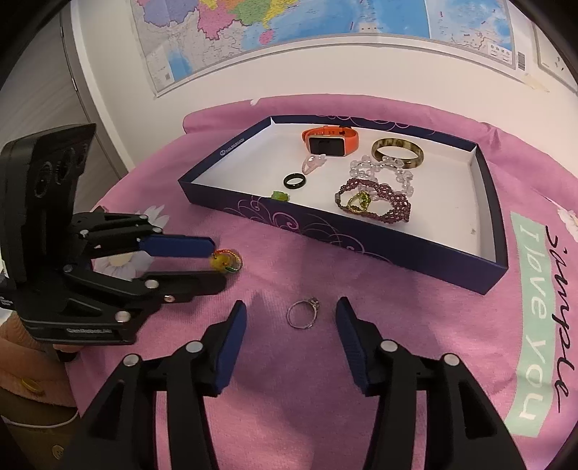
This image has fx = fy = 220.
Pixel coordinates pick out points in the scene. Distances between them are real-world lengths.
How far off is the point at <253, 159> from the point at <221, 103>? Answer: I get 32.0 cm.
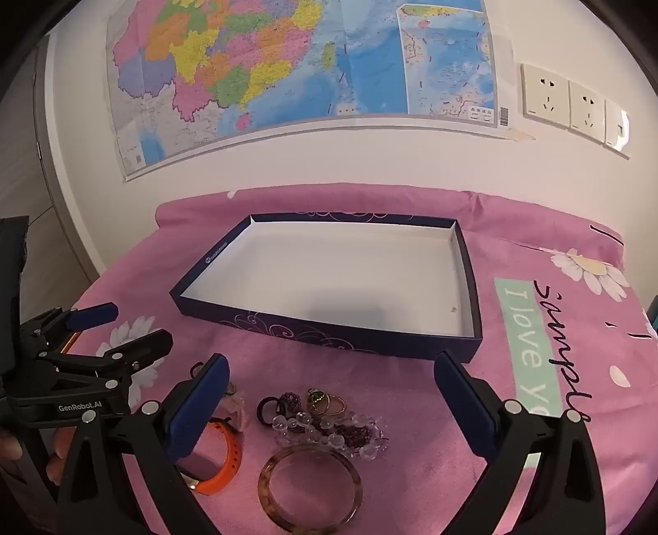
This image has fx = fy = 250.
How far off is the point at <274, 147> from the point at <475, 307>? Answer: I get 38.9 cm.
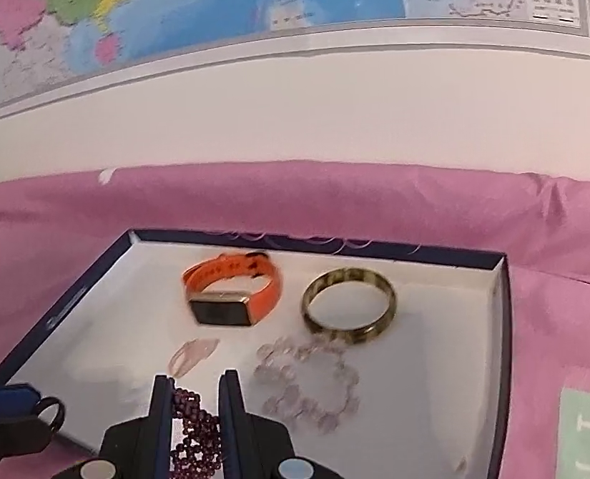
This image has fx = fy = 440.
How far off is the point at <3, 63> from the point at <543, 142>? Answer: I get 57.4 cm.
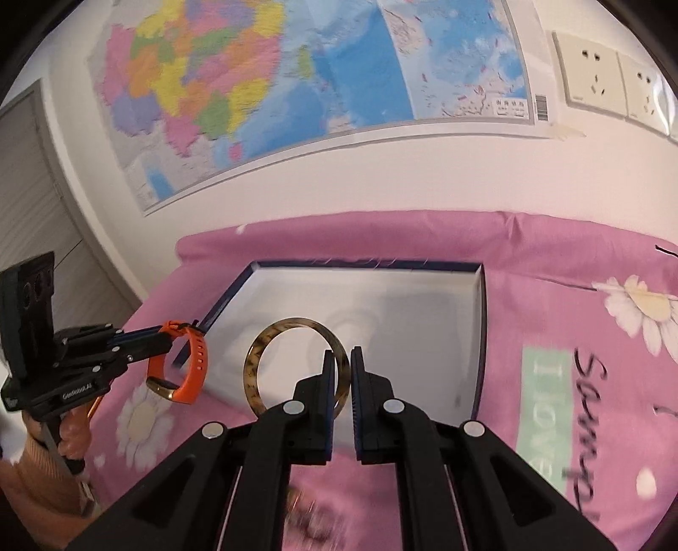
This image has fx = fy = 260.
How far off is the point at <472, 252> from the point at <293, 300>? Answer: I get 22.4 cm.
